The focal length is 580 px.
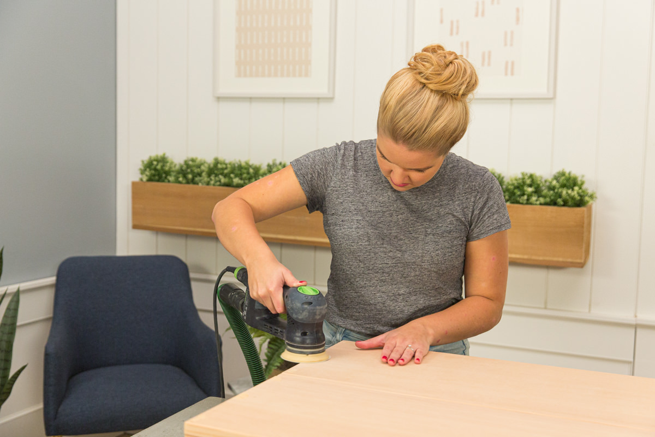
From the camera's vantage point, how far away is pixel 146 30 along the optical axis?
2.72m

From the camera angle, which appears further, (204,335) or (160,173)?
(160,173)

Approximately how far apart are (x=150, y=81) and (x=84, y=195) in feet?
2.03

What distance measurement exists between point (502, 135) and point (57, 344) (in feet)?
5.95

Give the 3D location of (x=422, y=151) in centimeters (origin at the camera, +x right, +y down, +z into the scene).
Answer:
(18, -13, 112)

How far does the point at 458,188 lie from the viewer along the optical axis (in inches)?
50.6

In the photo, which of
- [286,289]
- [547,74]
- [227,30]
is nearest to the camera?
[286,289]

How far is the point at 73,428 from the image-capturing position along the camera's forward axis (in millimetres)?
1935

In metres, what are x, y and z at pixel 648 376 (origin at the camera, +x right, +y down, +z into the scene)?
(1.17, 0.57, 2.10)

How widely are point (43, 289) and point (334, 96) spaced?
148cm

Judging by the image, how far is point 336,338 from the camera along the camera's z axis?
1348mm

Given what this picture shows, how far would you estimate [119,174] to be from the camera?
2816 millimetres

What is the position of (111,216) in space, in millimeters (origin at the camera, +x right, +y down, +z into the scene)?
(-1057, -12, 2820)

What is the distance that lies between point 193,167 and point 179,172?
8cm

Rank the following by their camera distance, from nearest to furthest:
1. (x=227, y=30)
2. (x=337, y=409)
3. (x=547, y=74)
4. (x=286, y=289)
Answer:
(x=337, y=409) < (x=286, y=289) < (x=547, y=74) < (x=227, y=30)

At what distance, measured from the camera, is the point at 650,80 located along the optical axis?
2006 millimetres

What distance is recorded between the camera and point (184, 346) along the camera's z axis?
2.31 metres

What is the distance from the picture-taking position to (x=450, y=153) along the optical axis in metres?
1.35

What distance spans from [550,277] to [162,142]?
1821 mm

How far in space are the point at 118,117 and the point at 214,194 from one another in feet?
2.45

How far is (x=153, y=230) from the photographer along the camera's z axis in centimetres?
269

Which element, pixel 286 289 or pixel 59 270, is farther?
pixel 59 270
